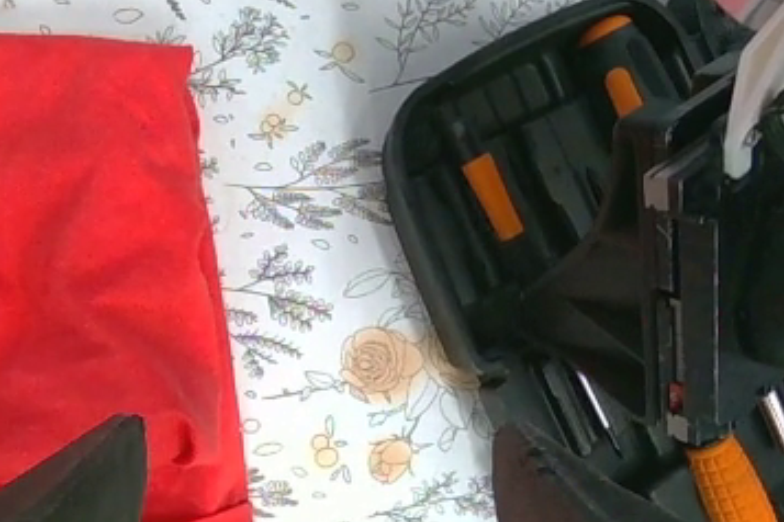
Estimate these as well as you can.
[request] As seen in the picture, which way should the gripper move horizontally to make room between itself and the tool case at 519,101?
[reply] Left
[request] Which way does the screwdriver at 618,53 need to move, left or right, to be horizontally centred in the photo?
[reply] Left
